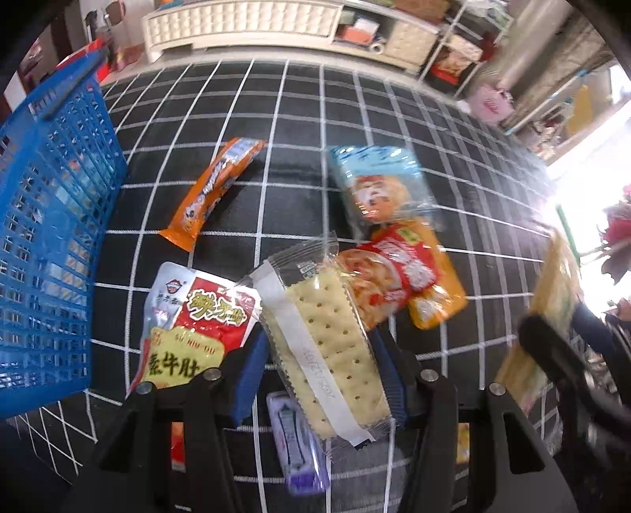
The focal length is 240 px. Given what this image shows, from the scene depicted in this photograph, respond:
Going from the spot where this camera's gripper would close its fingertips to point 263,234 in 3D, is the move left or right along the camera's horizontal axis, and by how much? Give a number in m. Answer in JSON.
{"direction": "left", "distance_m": 0.041}

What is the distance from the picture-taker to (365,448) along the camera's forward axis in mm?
141

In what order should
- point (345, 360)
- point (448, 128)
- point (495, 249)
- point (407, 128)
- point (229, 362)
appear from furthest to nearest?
point (448, 128) > point (407, 128) > point (495, 249) > point (345, 360) > point (229, 362)

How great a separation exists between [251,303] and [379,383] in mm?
71

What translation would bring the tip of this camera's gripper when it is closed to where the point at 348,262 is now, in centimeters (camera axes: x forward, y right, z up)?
(0.3, 1.6, 3.6)

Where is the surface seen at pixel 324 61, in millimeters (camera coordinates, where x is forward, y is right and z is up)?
(973, 31, 1101)

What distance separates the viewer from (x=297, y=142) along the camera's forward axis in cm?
20.9

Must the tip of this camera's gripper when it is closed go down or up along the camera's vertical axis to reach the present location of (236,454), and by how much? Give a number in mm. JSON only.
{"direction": "down", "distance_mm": 100}

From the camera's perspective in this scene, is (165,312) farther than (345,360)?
Yes

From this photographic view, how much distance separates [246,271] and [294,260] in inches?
2.59

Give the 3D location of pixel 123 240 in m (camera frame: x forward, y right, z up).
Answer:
(0.152, -0.162, 0.020)

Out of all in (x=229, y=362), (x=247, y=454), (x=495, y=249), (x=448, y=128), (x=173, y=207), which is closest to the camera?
(x=229, y=362)

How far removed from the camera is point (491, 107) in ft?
3.294

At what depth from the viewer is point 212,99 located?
0.212 meters

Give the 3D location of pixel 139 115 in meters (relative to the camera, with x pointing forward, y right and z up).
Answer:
(0.191, -0.218, 0.181)

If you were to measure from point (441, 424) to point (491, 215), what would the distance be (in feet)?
0.909

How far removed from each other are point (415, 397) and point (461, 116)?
17.05 inches

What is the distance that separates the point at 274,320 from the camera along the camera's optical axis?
104 millimetres

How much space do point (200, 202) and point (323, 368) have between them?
144 millimetres

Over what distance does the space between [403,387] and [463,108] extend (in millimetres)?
1675

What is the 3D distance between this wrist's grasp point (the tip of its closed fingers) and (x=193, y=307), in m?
0.084

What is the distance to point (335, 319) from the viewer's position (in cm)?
10.6

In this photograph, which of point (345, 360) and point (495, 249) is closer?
point (345, 360)

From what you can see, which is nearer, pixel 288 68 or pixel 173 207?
pixel 173 207

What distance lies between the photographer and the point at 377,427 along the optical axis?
0.321ft

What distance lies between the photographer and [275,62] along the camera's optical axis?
0.255 m

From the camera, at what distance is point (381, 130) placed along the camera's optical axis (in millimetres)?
238
